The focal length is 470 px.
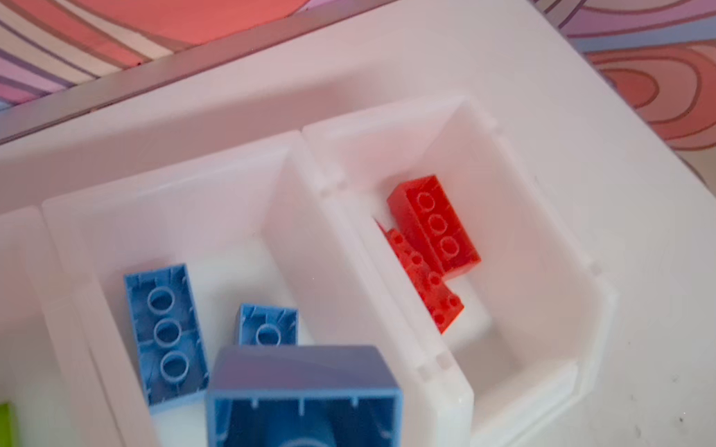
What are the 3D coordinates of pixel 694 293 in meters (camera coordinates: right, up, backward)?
(0.268, -0.056, -0.414)

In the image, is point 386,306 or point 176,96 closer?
point 386,306

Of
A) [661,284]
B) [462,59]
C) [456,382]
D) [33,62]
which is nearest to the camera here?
[456,382]

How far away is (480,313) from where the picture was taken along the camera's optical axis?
32.2 cm

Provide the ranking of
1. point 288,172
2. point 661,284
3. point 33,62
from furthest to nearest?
point 661,284 → point 33,62 → point 288,172

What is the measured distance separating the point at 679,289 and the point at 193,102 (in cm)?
40.4

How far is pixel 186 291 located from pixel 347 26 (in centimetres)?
27.5

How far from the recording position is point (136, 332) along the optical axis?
20.7 cm

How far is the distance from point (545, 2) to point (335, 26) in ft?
1.060

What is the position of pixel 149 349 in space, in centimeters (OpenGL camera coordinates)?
(-10.2, -5.8, -21.1)

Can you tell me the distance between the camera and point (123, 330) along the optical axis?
0.687ft

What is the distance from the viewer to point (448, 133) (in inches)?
12.15

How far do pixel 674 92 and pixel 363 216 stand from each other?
48.0 cm

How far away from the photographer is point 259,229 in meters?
0.276

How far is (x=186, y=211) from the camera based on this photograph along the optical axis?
215 mm

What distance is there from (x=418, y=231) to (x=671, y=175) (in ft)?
0.998

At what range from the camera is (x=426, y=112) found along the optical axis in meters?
0.280

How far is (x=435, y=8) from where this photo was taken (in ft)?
1.542

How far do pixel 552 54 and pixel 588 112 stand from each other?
0.068 meters

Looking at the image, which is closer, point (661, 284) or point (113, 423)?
point (113, 423)

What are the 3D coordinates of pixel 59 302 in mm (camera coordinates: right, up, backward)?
(-110, -27, -156)

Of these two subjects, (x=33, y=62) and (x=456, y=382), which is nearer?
(x=456, y=382)

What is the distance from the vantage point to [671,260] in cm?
42.3
